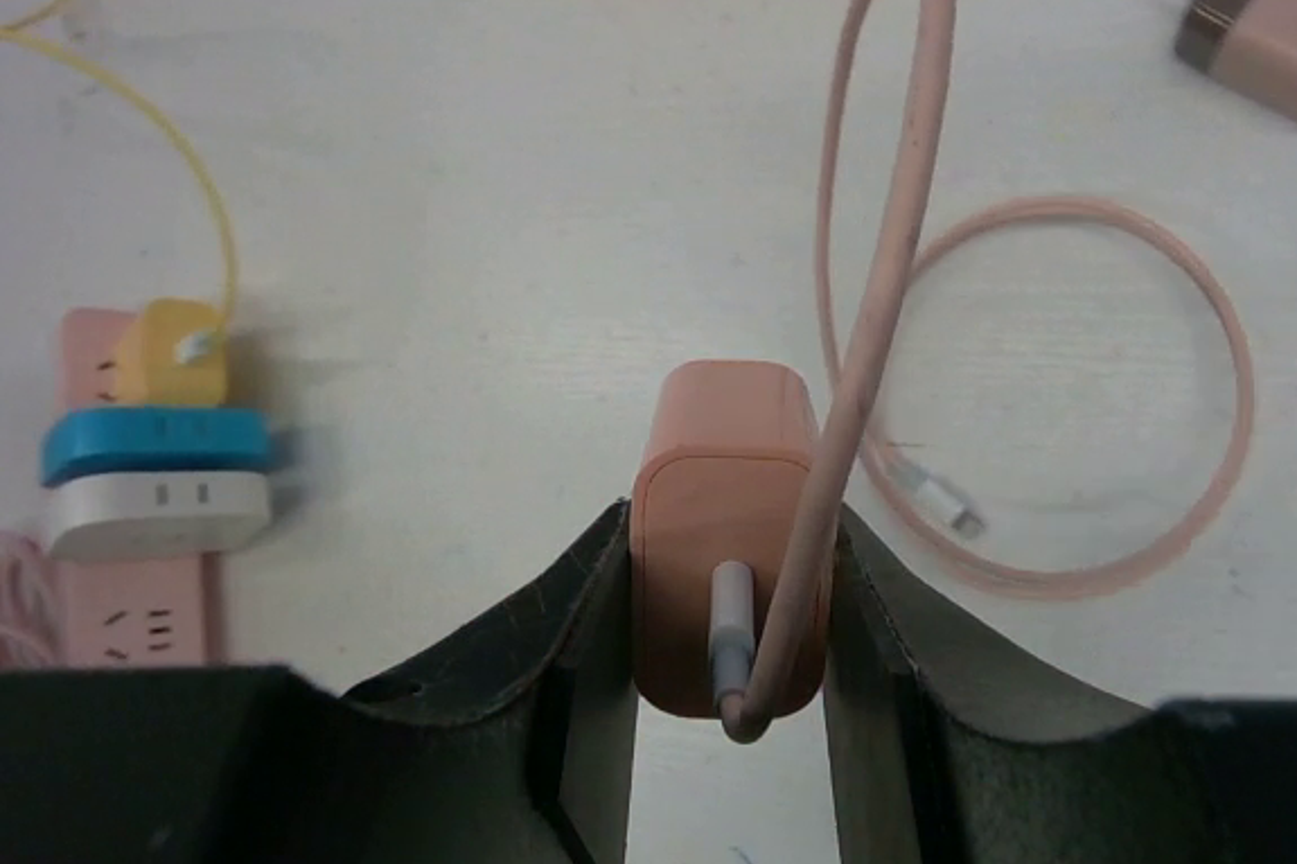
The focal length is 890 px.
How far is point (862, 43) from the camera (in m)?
0.29
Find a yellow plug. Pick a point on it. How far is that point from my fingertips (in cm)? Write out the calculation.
Where the fingertips would meet: at (731, 525), depth ~ 14.9 cm
Yellow plug: at (172, 346), depth ~ 32.7 cm
Ahead = object depth - fingertip depth = 32.7 - 14.9 = 17.8 cm
Right of the fingertips ~ -21.0 cm
Down from the fingertips ~ -4.5 cm
Distance = sqrt(ahead**2 + right**2 + down**2) = sqrt(17.8**2 + (-21.0)**2 + (-4.5)**2) = 27.9 cm
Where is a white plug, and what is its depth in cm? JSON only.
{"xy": [122, 515], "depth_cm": 29.6}
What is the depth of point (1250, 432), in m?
0.24
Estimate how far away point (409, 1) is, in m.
0.35
